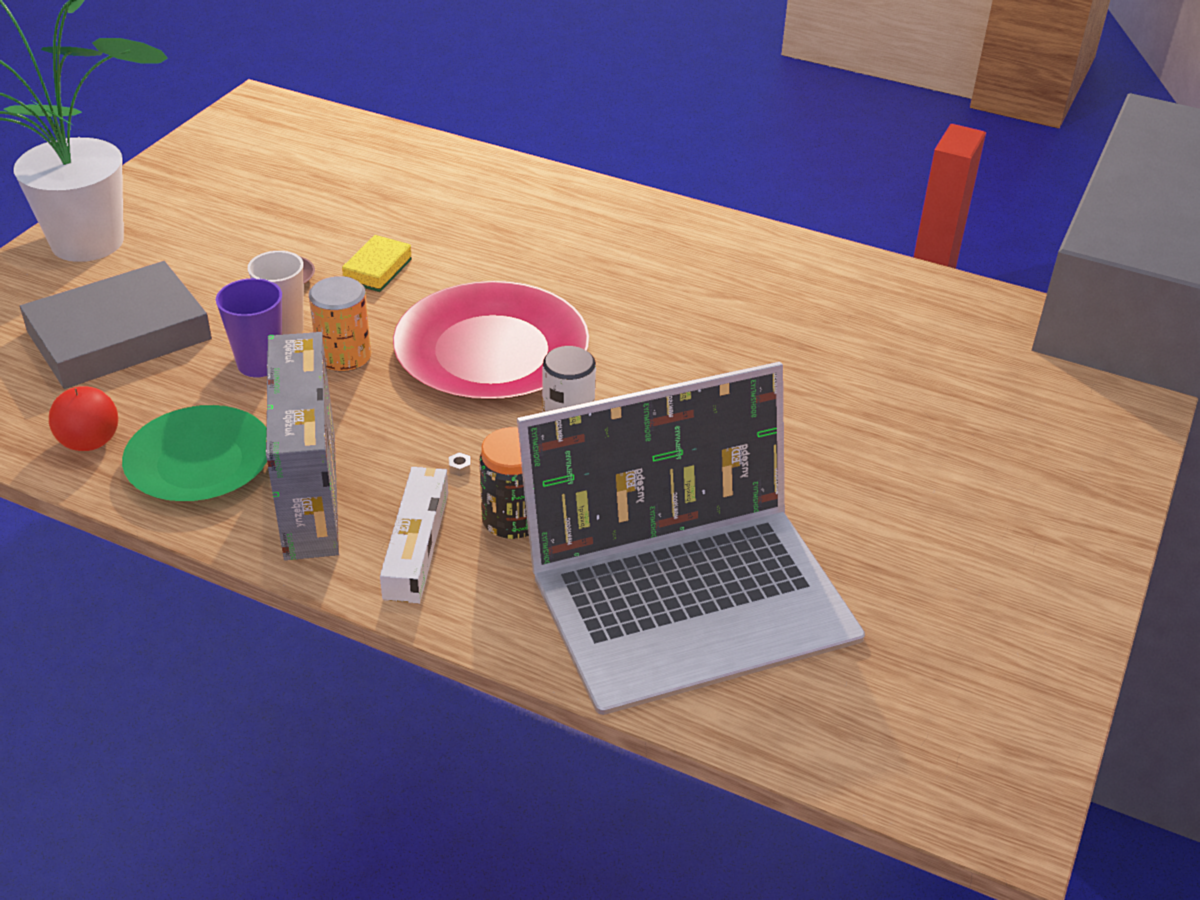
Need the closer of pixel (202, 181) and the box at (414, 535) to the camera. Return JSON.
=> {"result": "box at (414, 535)"}
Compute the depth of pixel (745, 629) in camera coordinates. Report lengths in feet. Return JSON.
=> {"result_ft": 5.3}
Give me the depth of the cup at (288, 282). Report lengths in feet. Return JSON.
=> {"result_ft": 6.4}
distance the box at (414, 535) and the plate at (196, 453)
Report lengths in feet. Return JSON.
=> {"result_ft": 1.1}
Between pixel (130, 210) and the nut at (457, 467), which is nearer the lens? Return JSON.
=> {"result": "nut at (457, 467)"}
